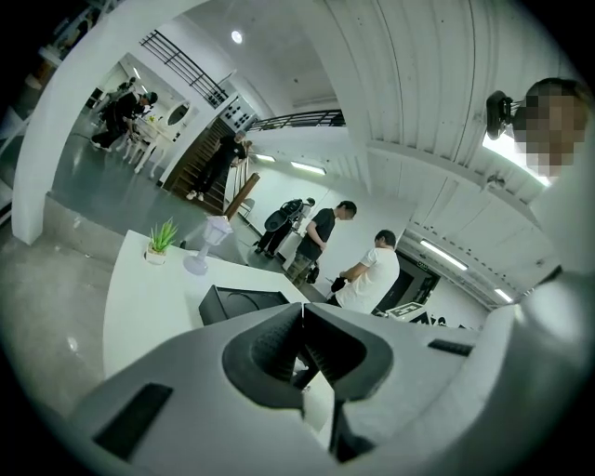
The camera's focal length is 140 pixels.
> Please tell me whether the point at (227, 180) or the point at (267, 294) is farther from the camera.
The point at (227, 180).
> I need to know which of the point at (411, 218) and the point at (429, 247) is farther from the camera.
The point at (411, 218).
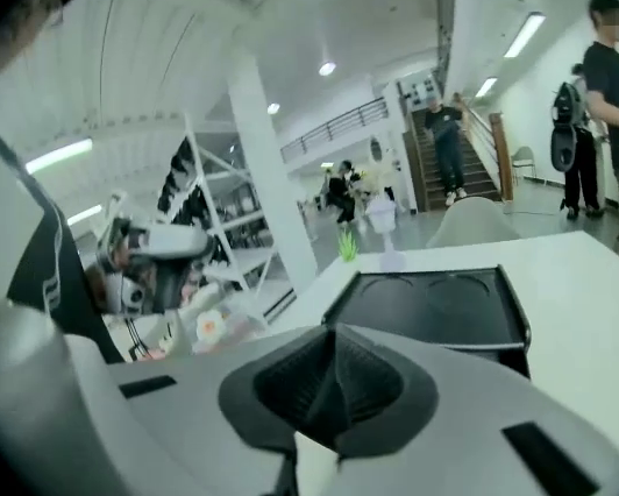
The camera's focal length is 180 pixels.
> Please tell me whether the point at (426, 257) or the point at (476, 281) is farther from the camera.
The point at (426, 257).
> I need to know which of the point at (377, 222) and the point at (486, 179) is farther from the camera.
The point at (486, 179).
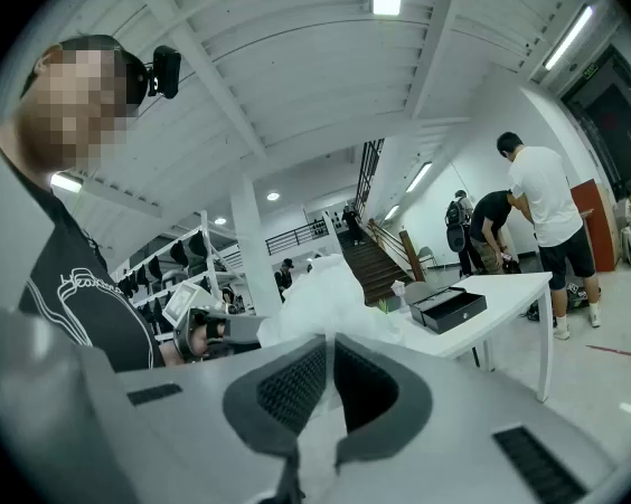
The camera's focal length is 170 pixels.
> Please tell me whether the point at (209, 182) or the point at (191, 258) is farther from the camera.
The point at (209, 182).
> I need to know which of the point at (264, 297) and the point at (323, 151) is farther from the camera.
The point at (323, 151).
